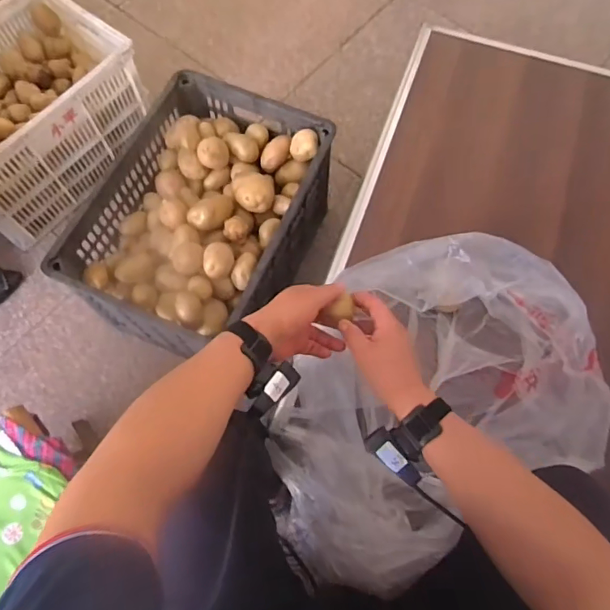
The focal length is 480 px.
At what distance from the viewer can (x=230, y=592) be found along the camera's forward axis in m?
0.584

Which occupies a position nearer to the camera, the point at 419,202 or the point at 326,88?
the point at 419,202

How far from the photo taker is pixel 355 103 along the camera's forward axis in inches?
50.13

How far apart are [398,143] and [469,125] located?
15.3 cm

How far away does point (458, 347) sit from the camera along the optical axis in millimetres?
749

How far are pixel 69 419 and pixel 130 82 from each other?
2.419 feet

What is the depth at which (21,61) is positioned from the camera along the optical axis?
108.2cm

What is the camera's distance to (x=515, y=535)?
442 mm

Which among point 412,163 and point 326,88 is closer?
point 412,163

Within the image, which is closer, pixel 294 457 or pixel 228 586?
pixel 228 586

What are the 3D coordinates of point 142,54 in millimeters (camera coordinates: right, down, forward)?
(-455, -703, 1330)

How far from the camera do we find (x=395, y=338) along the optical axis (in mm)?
546

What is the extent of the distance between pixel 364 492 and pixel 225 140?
26.23 inches

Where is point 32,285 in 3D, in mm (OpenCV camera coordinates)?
(-622, -45, 1090)

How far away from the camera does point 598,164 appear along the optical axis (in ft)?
2.845

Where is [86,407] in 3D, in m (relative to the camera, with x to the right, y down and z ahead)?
(-0.454, 0.212, 0.992)

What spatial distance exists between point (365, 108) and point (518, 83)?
16.61 inches

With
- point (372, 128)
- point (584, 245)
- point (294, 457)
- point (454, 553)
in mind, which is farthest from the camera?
point (372, 128)

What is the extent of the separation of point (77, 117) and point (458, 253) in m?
0.848

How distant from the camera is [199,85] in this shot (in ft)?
3.088

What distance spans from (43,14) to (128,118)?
0.920ft

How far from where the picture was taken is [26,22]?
1068mm

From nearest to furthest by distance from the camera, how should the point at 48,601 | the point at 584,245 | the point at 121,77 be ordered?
the point at 48,601 < the point at 584,245 < the point at 121,77
